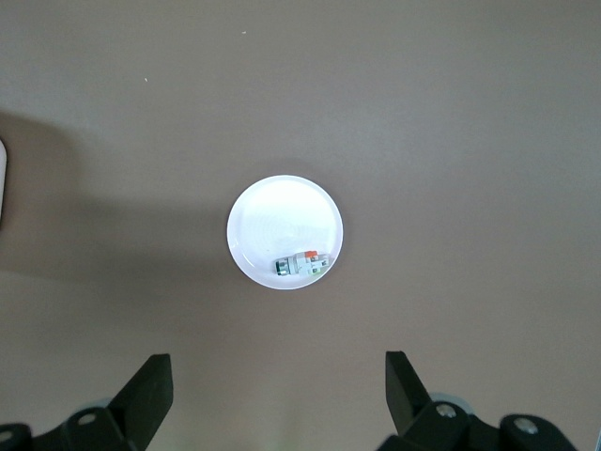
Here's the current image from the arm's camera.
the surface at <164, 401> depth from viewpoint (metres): 0.140
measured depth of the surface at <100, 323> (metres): 0.618
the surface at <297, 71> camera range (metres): 0.560
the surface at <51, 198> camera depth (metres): 0.585
